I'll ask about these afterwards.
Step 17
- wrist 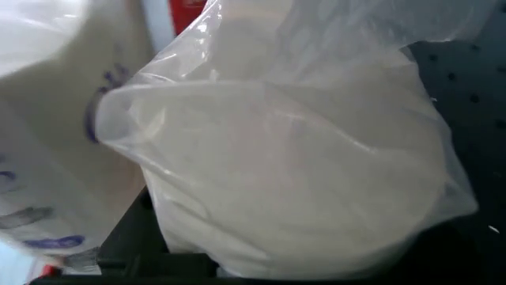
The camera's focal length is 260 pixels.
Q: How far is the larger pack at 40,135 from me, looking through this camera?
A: about 9.4 cm
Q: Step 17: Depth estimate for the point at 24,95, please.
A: about 8.4 cm
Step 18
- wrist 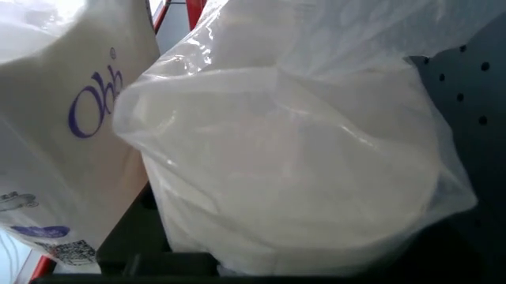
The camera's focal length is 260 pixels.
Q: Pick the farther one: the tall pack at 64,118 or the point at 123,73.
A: the point at 123,73
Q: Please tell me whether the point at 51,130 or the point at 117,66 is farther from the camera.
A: the point at 117,66
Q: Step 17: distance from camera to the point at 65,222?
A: about 12.4 cm
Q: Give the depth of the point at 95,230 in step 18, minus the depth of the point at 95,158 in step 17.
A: 4.0 cm
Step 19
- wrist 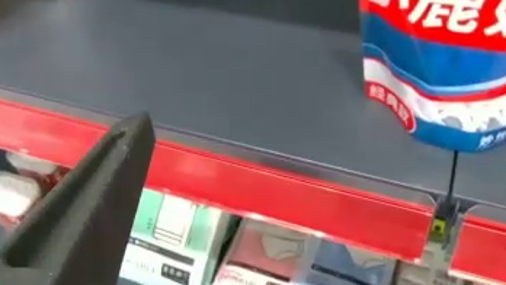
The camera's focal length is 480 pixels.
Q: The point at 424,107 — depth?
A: about 27.5 cm
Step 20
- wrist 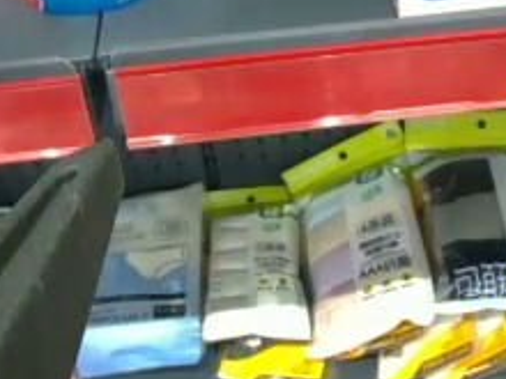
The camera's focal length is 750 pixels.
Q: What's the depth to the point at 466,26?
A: about 34.9 cm
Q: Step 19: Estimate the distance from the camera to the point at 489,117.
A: about 26.3 cm
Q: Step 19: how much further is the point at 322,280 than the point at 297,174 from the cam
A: about 33.1 cm
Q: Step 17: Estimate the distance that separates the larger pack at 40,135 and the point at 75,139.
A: about 1.3 cm
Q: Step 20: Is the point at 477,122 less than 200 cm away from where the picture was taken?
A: yes
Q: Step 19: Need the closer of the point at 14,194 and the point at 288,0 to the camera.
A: the point at 288,0
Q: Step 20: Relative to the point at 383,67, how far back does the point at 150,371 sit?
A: about 35.7 cm
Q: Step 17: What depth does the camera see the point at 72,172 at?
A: about 11.1 cm
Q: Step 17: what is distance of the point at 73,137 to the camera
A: about 10.5 cm
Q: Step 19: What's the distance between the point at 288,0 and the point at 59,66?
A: about 19.0 cm
